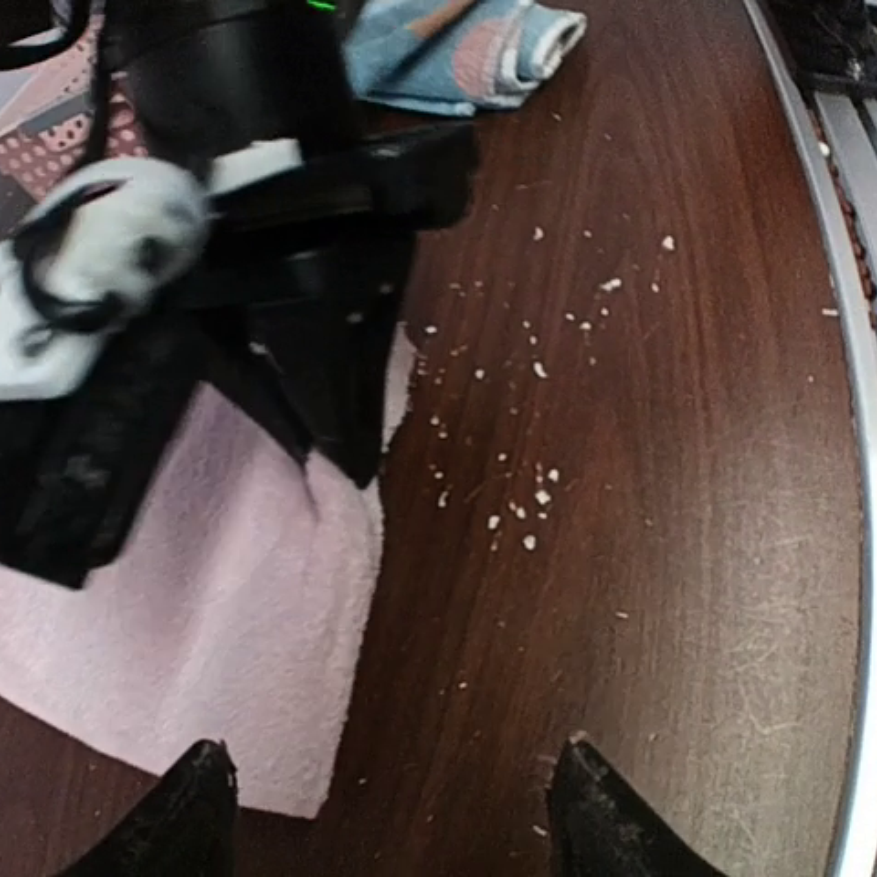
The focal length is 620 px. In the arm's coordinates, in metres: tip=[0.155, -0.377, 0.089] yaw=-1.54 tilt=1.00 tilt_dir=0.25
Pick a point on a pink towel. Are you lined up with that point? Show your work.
Pink towel: at (223, 629)
Where the gripper would land if lowered vertically: (472, 779)
Error right in the image ≈ -0.079 m
Error up in the image ≈ 0.047 m
Image right, in the arm's axes = (cos(yaw), sin(yaw)) = (cos(-1.54), sin(-1.54)) = (0.031, -1.000)
Image up, in the arm's axes = (-sin(yaw), cos(yaw)) = (1.000, 0.031)
Move = error right * image right + error up * image up = -0.079 * (0.031, -1.000) + 0.047 * (1.000, 0.031) = (0.045, 0.080) m
Goal = tip + move = (0.155, -0.377) + (0.045, 0.080) = (0.200, -0.297) m
Distance to move = sqrt(0.045^2 + 0.080^2) = 0.092 m
Lined up (within 0.02 m)? 0.092 >= 0.02, so no
